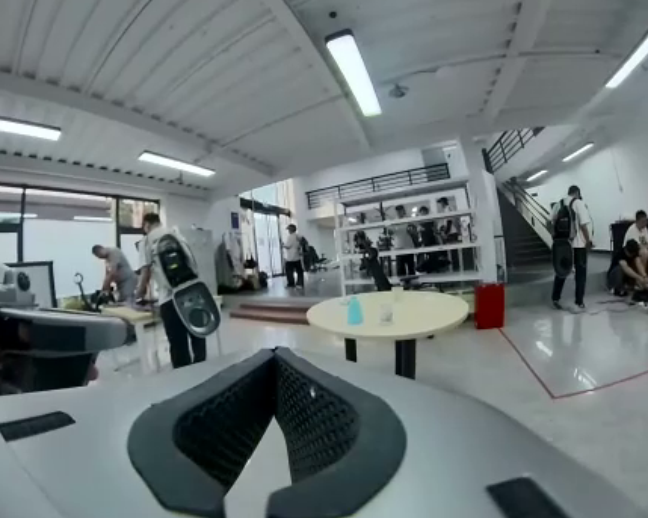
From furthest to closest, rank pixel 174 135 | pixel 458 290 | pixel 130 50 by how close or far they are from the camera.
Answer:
pixel 458 290
pixel 174 135
pixel 130 50

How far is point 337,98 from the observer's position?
2.08 m

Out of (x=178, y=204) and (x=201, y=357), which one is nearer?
(x=201, y=357)

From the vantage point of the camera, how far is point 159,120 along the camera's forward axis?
192.7 cm

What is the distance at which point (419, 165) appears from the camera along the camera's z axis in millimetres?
8012

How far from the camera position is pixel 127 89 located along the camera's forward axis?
51.49 inches

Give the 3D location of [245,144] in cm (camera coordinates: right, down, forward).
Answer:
(-114.6, -176.1, 307.2)

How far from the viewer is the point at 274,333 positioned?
336.7 centimetres

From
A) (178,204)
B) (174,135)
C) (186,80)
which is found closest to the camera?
(186,80)

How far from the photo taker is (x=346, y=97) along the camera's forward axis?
83.65 inches

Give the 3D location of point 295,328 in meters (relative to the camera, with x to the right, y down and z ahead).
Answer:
(-0.427, 1.101, 3.533)

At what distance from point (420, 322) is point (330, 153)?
350.7 cm

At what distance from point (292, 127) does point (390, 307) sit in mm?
2755

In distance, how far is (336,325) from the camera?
3.999ft

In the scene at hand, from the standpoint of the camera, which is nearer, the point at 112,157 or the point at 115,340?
the point at 115,340

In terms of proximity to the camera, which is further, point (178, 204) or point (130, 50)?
point (178, 204)

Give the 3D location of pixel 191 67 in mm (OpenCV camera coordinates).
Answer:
(-1083, -1694, 1372)

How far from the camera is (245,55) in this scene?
143.4 centimetres

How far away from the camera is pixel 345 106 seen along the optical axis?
2242 mm

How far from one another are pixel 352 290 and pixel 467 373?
233.4cm

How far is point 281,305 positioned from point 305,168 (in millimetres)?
2627

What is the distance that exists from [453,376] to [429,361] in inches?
13.93

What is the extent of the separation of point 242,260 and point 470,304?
4871 millimetres
